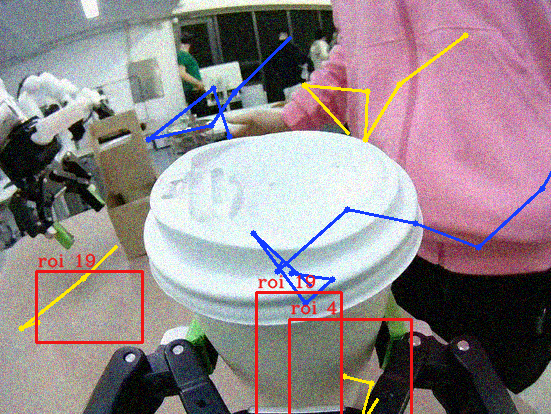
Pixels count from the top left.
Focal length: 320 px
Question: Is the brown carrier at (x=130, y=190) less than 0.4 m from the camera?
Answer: No

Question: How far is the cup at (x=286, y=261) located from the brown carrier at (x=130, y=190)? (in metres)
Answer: 0.55 m

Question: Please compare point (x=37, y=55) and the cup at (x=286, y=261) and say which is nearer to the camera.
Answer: The cup at (x=286, y=261)

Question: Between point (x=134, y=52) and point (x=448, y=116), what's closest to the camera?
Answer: Point (x=448, y=116)

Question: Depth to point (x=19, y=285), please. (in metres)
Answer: 0.45 m

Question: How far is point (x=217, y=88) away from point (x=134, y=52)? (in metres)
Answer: 2.06 m

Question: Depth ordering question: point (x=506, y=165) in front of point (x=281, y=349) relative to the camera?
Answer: No

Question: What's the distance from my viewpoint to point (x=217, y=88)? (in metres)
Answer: 4.78 m

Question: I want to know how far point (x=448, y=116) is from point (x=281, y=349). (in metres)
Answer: 0.25 m

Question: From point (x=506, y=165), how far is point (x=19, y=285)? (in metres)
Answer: 0.73 m

